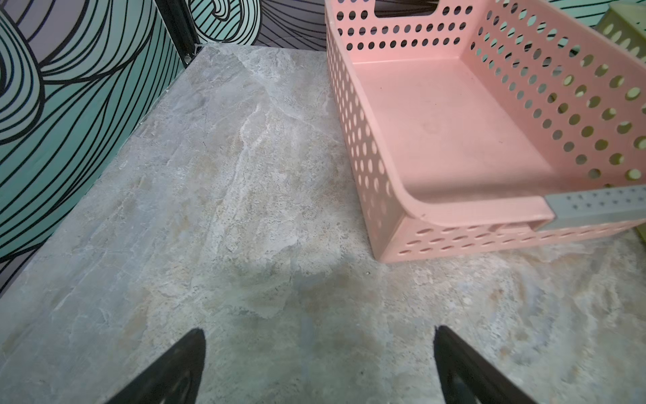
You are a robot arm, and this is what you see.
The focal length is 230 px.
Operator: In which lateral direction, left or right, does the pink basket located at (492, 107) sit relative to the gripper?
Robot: Pretty sure it's right.
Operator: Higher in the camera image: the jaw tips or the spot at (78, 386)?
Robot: In the camera image, the jaw tips appear higher than the spot at (78, 386).
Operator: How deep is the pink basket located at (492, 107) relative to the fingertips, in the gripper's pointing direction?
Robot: Still 22.0 centimeters.
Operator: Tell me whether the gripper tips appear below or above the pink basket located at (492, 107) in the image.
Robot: The gripper tips appear below the pink basket located at (492, 107) in the image.
